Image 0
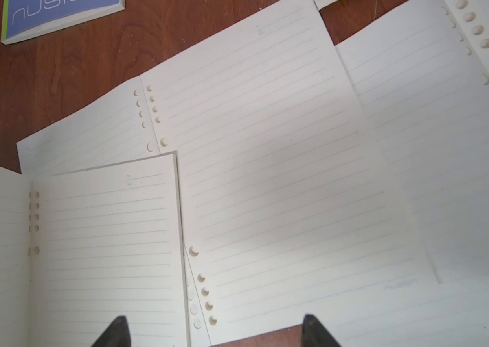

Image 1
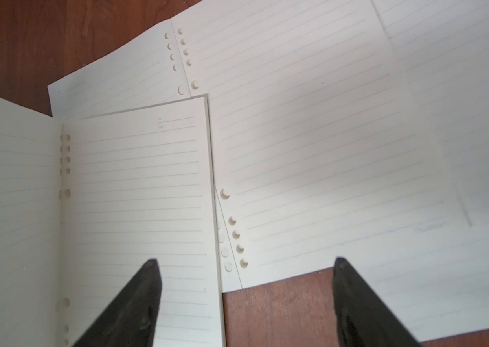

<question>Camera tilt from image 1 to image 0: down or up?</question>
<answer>up</answer>
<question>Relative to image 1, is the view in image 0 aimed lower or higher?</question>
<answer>higher</answer>
